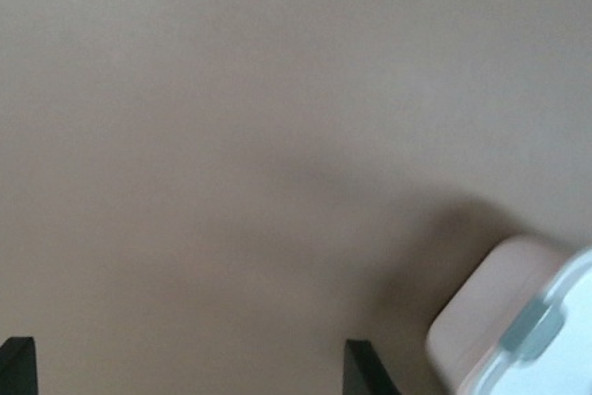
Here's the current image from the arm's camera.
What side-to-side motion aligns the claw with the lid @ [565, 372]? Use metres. right: 0.315 metres
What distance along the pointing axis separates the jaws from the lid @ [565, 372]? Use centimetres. 28.8 centimetres
